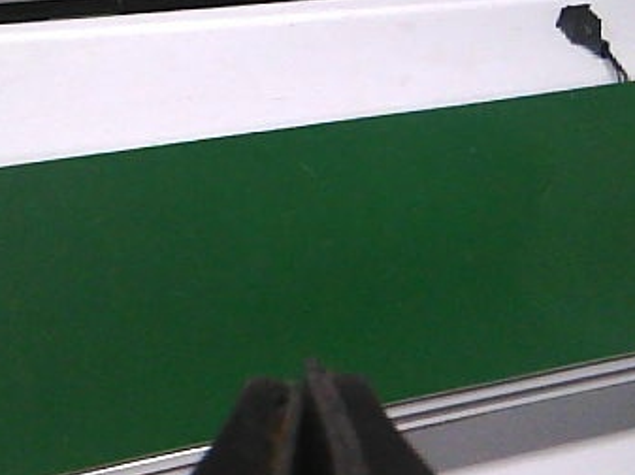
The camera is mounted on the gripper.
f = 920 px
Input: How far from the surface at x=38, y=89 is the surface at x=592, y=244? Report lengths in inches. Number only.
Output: 12.5
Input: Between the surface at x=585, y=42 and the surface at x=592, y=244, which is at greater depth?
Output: surface at x=585, y=42
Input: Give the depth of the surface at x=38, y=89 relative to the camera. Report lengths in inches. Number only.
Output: 20.8
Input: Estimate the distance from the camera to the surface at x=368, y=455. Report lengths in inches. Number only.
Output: 3.7
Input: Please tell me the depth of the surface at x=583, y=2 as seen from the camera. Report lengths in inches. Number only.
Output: 24.8
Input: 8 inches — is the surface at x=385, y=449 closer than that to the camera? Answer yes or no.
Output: yes
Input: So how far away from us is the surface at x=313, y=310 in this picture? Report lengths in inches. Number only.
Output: 14.5
